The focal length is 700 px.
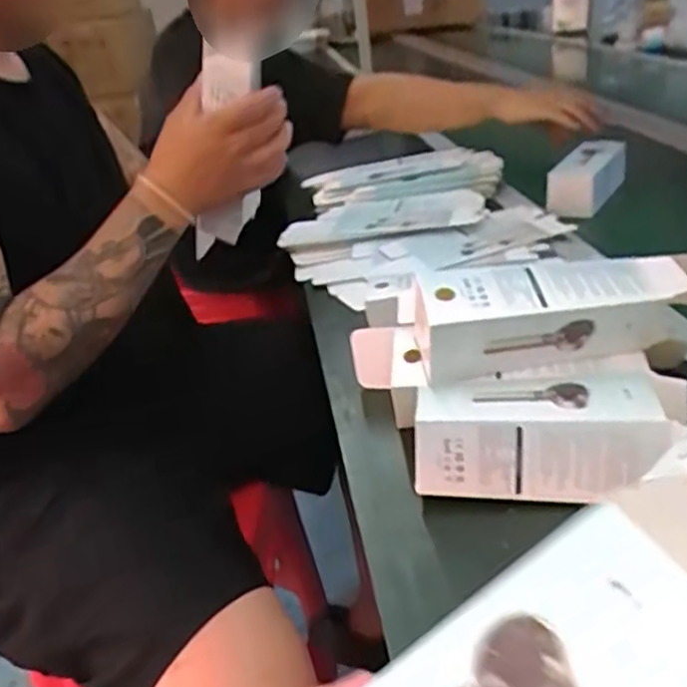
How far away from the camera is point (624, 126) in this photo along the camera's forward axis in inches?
43.58

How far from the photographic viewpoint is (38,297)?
0.62 meters

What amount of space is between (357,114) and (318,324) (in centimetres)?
64.4

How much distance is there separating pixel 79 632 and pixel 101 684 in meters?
0.05

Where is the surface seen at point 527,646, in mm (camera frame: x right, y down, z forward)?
(57, 94, 216)

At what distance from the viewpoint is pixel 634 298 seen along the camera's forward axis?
1.620 ft

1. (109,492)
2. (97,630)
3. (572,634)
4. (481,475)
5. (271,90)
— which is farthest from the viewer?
(109,492)

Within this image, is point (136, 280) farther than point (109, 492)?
No

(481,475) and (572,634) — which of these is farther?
(481,475)

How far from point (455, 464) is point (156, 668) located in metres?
0.32

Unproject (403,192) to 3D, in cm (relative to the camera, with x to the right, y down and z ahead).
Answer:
(9.0, -22.6, 105.5)

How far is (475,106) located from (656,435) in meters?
1.10

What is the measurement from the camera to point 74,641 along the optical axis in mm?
608

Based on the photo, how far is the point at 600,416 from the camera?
18.33 inches

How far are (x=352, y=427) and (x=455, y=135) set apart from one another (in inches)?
30.88

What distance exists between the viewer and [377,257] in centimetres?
89.5

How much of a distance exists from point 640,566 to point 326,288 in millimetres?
671

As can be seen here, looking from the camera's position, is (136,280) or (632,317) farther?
(136,280)

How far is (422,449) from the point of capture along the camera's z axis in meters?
0.48

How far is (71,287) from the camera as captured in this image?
63.7 cm

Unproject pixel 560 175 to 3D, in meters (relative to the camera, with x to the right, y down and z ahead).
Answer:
(0.298, -0.229, 0.963)

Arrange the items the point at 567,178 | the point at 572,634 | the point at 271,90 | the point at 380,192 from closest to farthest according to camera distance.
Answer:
the point at 572,634
the point at 271,90
the point at 567,178
the point at 380,192

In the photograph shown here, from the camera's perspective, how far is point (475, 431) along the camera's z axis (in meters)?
0.47
